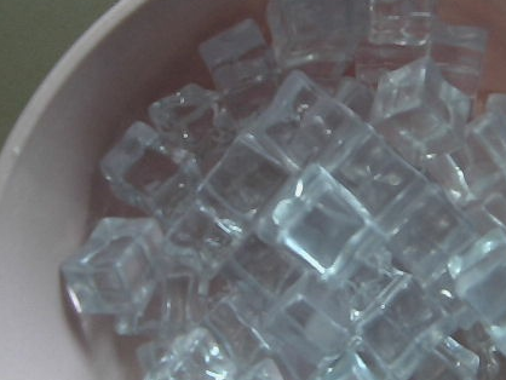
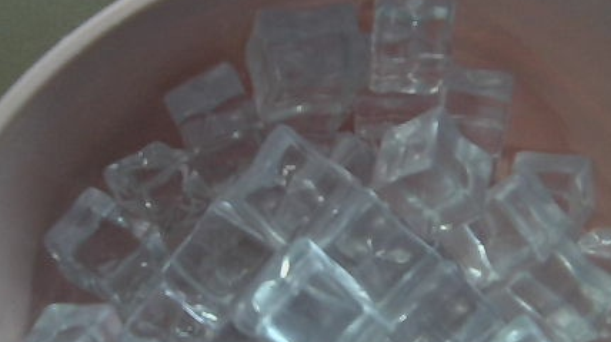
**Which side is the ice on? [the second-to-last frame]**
Right

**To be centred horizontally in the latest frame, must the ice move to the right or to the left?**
Right

